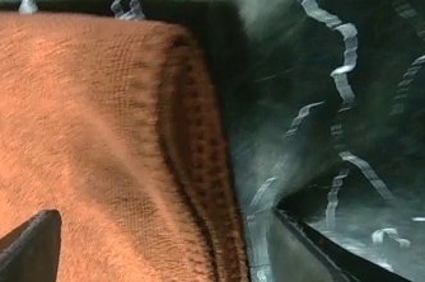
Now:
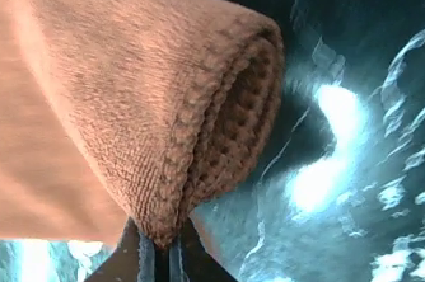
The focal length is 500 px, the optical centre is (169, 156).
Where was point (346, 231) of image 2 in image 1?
out of view
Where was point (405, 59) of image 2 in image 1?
out of view
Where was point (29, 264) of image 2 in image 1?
out of view
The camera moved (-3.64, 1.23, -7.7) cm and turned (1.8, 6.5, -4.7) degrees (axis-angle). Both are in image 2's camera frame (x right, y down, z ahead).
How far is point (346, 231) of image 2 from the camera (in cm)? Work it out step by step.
In image 1: out of view, so can't triangulate
Depth ~ 22.7 cm
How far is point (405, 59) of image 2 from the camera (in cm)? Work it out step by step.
In image 1: out of view, so can't triangulate
Depth ~ 18.6 cm
